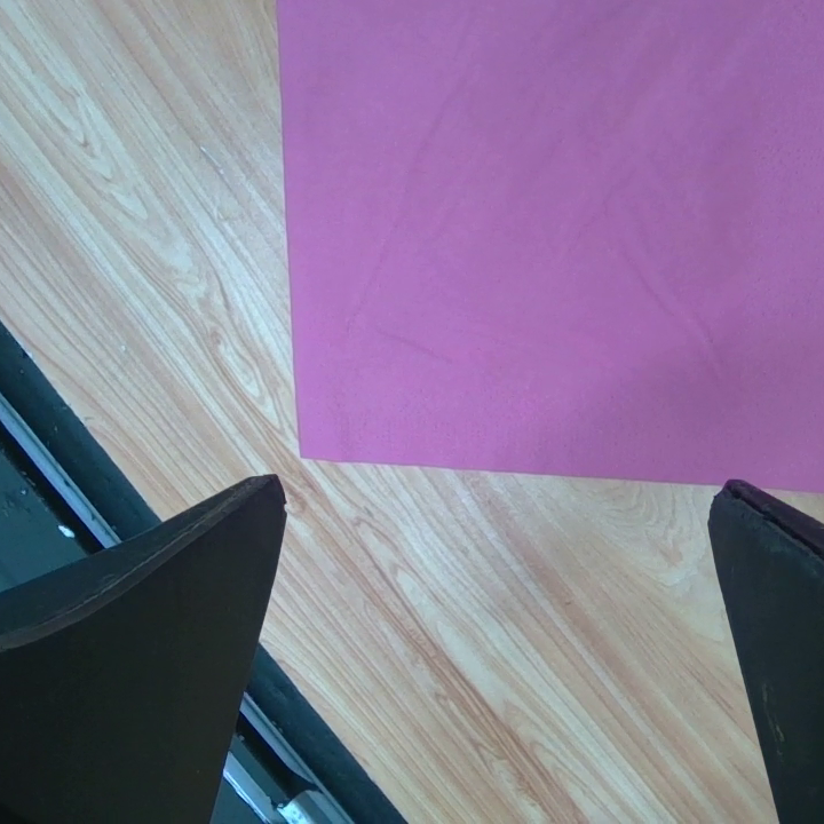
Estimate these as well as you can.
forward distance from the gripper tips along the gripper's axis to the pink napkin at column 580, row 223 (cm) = 13.4
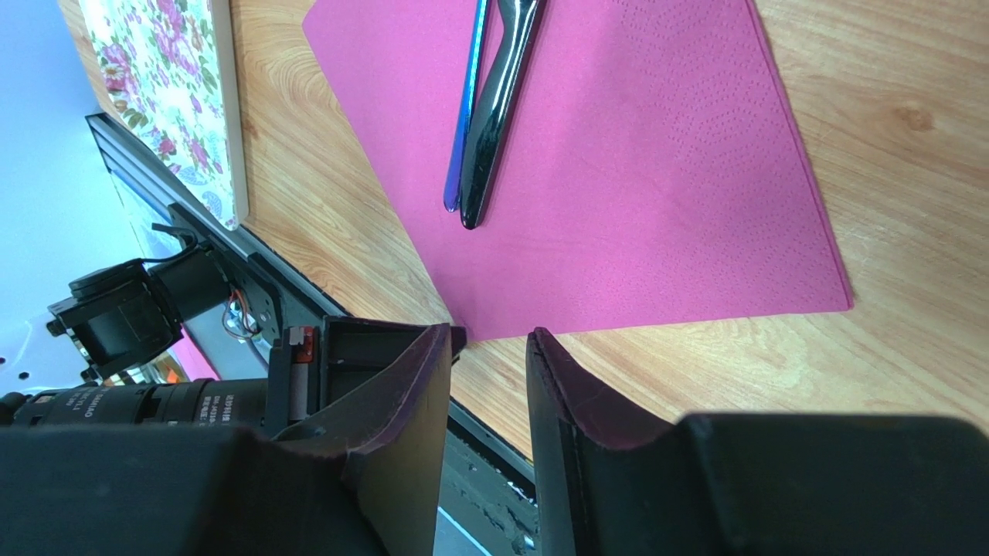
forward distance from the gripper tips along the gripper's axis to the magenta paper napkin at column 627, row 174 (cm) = 6.6
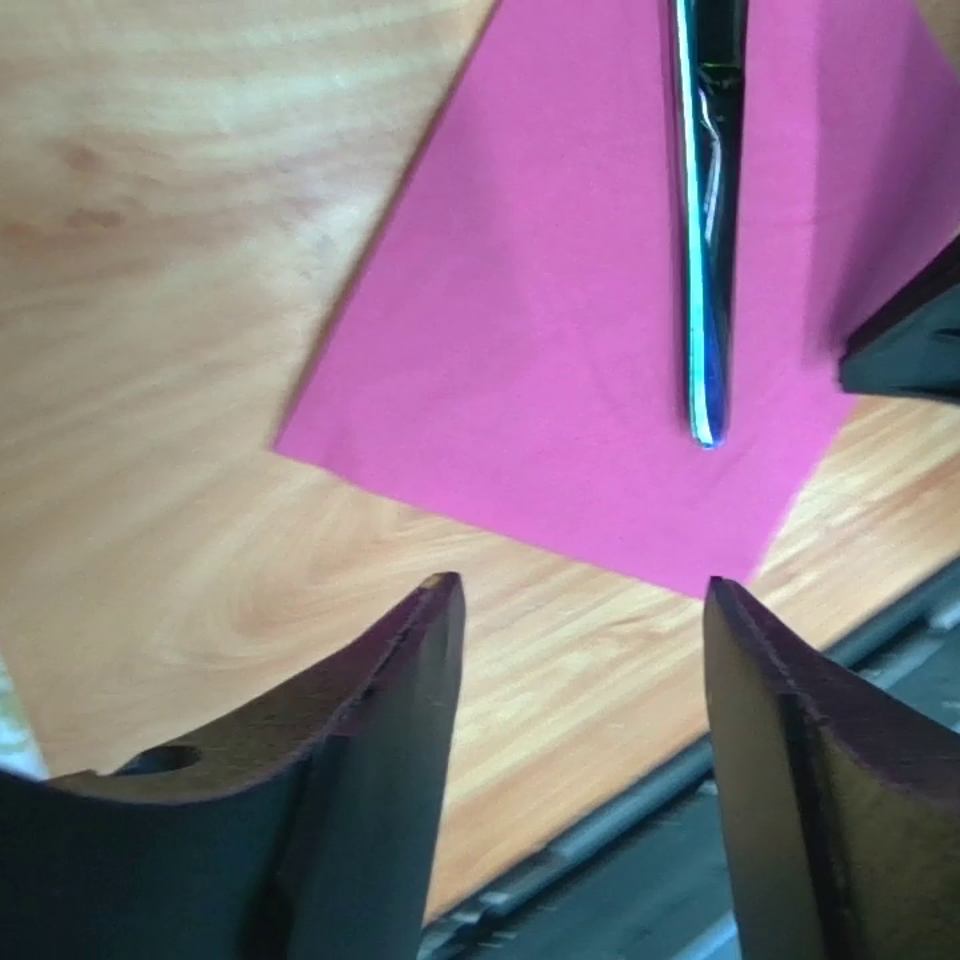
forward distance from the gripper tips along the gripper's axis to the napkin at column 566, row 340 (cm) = 10.7
